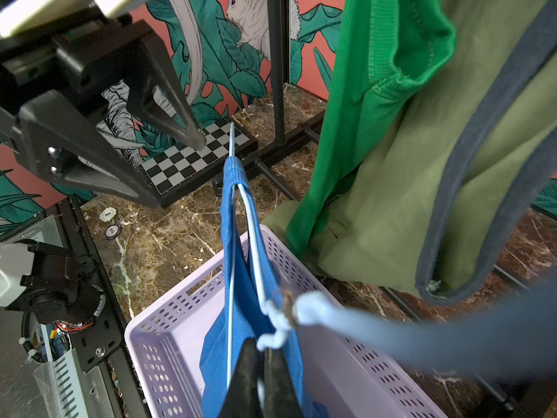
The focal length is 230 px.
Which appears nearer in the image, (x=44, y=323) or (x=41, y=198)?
(x=44, y=323)

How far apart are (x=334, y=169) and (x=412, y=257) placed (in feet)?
0.437

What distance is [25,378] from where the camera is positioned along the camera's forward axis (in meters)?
0.337

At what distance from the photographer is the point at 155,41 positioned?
15.8 centimetres

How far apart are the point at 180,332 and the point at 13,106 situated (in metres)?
0.362

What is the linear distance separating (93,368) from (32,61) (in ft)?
1.403

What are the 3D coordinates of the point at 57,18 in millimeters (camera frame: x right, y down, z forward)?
(-119, -95, 117)

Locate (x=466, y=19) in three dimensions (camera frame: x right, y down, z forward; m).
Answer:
(0.116, -0.110, 0.161)

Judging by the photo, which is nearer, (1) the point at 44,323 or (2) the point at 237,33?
(1) the point at 44,323

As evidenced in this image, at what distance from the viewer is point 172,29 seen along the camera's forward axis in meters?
0.524

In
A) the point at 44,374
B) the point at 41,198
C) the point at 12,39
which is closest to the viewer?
the point at 12,39

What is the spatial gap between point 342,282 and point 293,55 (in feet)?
2.161

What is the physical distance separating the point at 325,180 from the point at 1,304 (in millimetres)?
423

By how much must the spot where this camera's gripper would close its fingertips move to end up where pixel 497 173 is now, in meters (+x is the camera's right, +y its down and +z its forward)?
(0.117, -0.069, 0.034)

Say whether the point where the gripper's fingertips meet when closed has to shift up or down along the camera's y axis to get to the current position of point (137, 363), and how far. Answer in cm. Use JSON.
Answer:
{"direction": "down", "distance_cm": 13.3}

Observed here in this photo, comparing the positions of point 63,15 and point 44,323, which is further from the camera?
point 44,323

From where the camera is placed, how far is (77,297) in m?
0.339

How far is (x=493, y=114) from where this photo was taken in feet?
0.417

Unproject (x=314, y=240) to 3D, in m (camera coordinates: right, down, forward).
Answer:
(0.061, 0.051, 0.414)

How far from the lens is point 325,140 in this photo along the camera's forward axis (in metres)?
0.234

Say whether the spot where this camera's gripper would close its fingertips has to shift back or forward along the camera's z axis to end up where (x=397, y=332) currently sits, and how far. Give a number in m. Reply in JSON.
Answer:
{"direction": "back", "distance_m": 0.020}

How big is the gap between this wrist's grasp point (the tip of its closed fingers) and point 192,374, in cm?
33.3

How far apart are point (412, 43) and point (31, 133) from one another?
0.217 meters

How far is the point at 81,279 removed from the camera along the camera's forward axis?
1.213 feet

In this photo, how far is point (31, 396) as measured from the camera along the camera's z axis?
0.324m

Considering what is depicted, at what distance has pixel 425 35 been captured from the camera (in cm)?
15.0

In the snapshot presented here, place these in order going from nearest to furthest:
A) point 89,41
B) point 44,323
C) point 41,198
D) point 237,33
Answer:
point 89,41
point 44,323
point 41,198
point 237,33
